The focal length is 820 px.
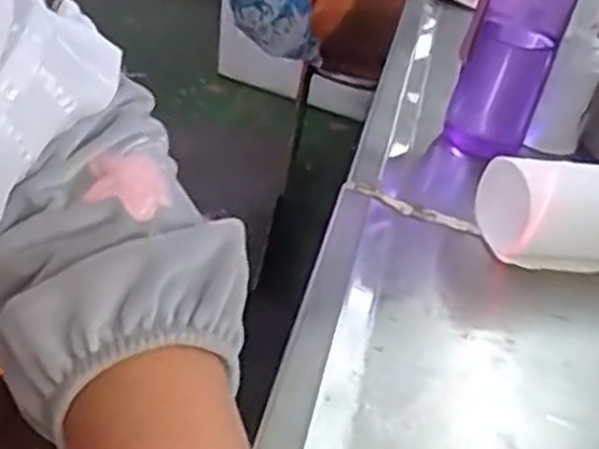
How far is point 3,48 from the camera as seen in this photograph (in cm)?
28.7

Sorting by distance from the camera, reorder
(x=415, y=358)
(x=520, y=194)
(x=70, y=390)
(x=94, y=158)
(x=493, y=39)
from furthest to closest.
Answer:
1. (x=493, y=39)
2. (x=520, y=194)
3. (x=415, y=358)
4. (x=94, y=158)
5. (x=70, y=390)

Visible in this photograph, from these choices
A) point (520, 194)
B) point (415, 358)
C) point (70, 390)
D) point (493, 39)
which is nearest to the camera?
point (70, 390)

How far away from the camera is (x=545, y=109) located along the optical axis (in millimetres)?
769

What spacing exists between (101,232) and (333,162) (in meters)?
1.818

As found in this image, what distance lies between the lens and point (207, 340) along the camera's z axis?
29.3 cm

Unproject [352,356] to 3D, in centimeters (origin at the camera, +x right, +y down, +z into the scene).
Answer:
(3.0, 7.4, 46.6)

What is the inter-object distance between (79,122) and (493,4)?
1.596 ft

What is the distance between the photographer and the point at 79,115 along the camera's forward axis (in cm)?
31.2

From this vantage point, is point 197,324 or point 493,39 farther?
point 493,39

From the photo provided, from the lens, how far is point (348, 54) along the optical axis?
1641mm

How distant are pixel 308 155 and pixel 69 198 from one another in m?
1.812

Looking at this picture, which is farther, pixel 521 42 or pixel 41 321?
pixel 521 42

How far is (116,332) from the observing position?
0.914 ft

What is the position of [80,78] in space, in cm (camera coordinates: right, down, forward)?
(-8.6, -5.7, 31.3)

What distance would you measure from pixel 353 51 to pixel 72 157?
4.558 ft

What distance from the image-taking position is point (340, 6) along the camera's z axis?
172.4 cm

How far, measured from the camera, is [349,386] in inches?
17.92

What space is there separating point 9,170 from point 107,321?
0.067 meters

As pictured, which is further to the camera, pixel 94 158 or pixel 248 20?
pixel 248 20

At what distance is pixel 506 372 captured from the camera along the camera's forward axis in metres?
0.493

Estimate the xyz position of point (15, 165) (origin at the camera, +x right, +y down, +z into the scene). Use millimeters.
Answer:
(-104, -22, 291)

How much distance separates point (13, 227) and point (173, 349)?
8.1 centimetres
